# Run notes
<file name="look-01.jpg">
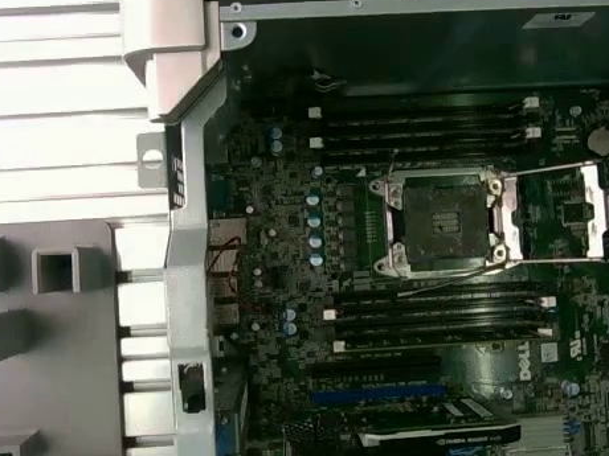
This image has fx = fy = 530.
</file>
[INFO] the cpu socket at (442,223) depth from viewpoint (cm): 36.8
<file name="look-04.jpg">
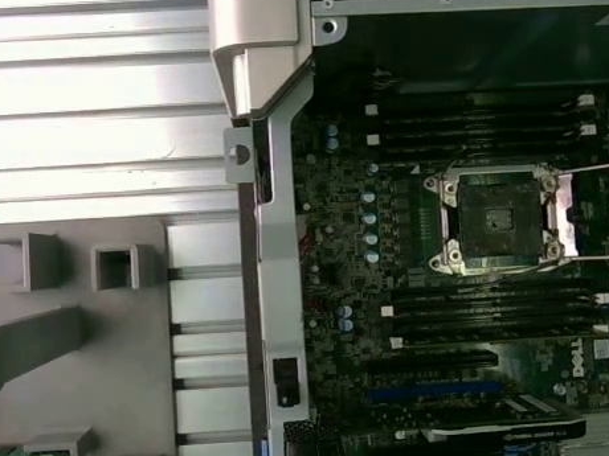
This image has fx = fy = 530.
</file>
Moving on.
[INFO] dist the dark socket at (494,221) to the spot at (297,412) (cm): 22.3
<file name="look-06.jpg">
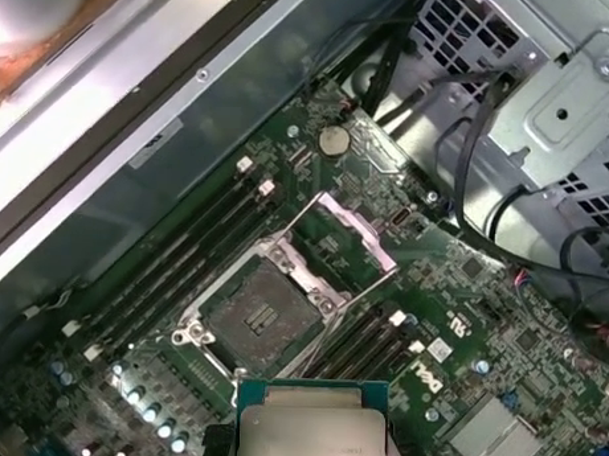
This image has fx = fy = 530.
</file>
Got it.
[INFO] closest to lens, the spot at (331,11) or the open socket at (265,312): spot at (331,11)
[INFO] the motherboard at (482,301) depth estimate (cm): 34.2
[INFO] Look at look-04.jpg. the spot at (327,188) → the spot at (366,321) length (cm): 9.6
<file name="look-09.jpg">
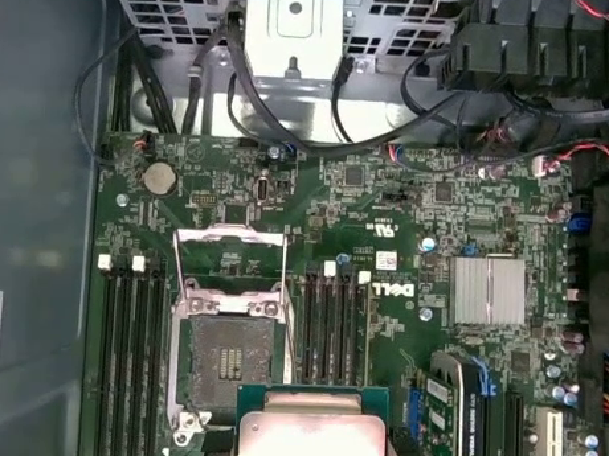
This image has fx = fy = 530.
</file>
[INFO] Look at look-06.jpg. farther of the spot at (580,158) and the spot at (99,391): spot at (99,391)
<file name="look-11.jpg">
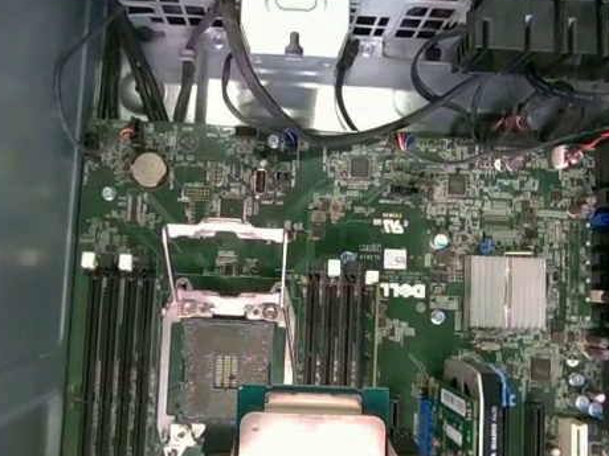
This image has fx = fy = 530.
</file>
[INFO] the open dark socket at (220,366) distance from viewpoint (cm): 29.4
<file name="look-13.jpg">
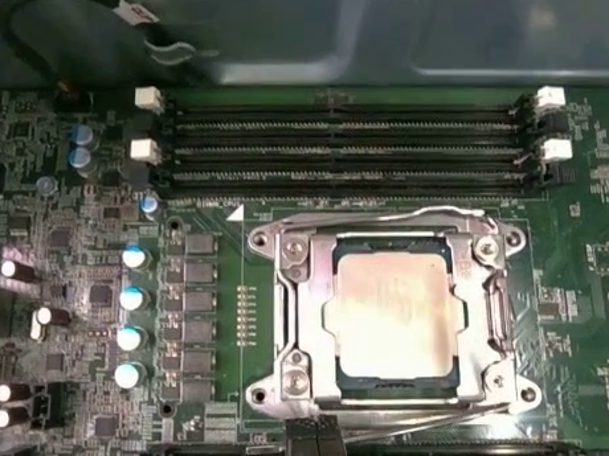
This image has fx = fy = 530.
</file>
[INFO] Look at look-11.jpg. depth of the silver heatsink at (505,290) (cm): 30.2
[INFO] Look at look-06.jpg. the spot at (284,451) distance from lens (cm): 14.9
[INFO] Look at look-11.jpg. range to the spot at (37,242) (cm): 25.2
